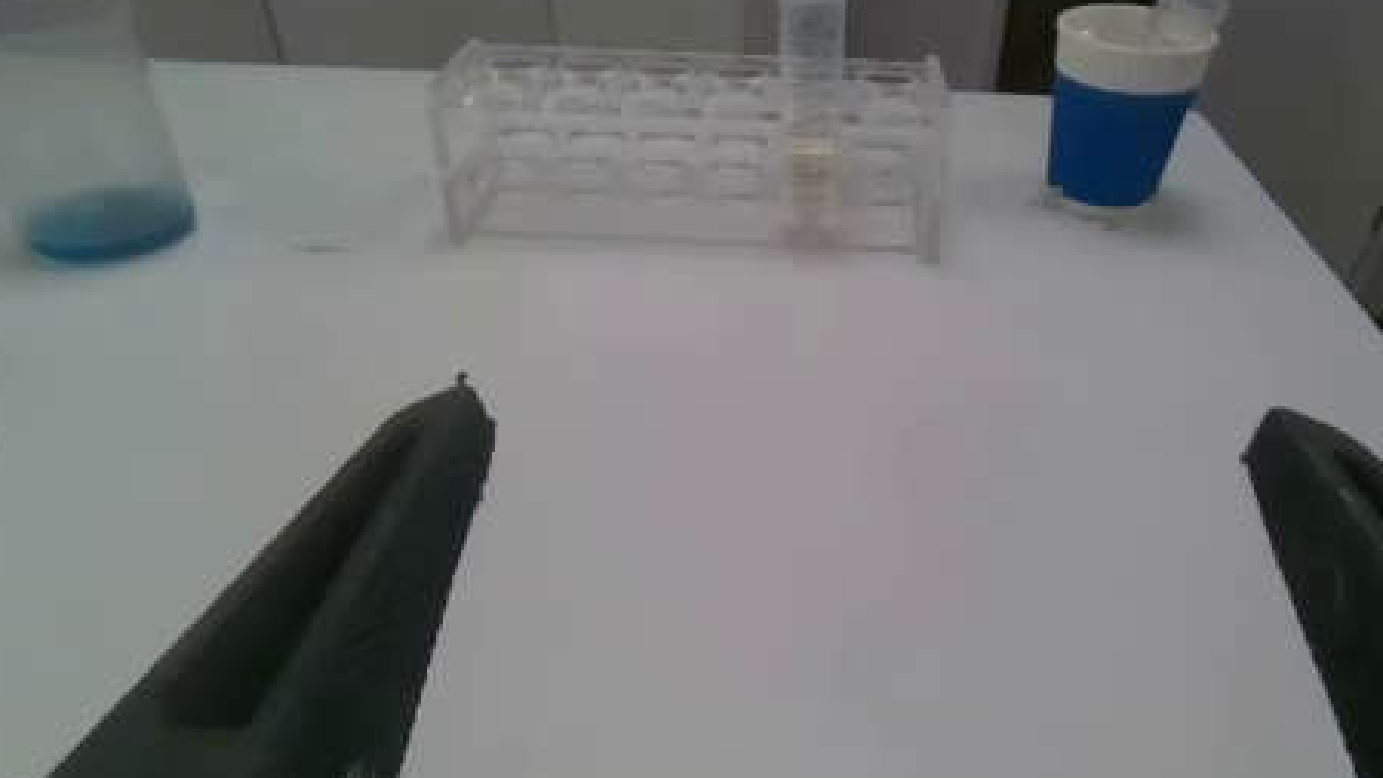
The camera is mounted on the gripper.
**Question:** Does the right side of the frame lie nearer to the blue-and-white paper cup than the left side does?
**Answer:** yes

**Question:** After a horizontal flip (left swapped with right), which half of the image would the blue-and-white paper cup be in, right or left?
**Answer:** left

